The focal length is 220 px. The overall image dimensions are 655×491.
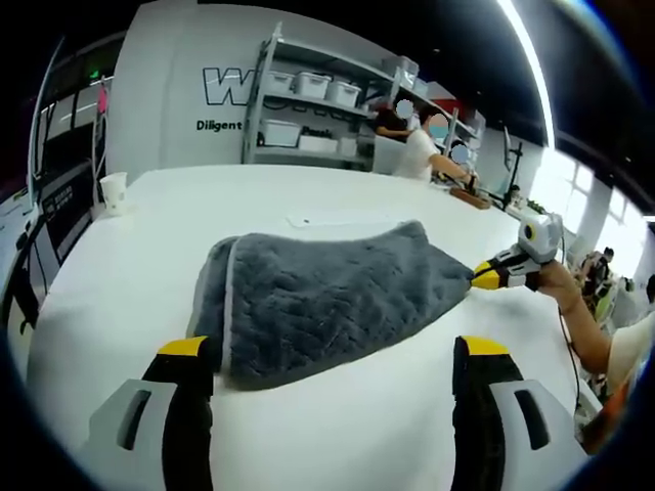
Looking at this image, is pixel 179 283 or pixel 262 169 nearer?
pixel 179 283

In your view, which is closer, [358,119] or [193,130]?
[193,130]

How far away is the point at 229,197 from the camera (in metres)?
0.460

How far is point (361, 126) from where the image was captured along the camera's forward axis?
8.828 ft

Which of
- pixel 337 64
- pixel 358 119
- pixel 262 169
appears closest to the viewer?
pixel 262 169

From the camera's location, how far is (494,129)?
11.899 feet

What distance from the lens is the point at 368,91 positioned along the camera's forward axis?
250.7 cm

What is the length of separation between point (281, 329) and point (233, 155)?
2523 millimetres

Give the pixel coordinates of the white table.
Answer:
[123,276]

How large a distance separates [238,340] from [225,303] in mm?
42

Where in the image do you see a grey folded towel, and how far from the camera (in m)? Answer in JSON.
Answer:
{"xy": [317, 297], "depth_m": 0.191}

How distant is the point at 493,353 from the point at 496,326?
0.833ft

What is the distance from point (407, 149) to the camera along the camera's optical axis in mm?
1390

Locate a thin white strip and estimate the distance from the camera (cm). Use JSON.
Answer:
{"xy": [333, 218], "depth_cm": 45.9}

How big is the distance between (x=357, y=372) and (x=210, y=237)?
0.280 metres

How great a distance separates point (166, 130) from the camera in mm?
1540

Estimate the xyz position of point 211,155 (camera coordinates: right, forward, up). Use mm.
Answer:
(-1350, 2012, 998)

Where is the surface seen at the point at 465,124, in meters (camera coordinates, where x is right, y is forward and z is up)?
(2.975, 3.608, 2.697)

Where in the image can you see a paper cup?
[113,191]

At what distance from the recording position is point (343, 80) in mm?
2252

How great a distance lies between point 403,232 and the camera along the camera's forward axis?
345 mm
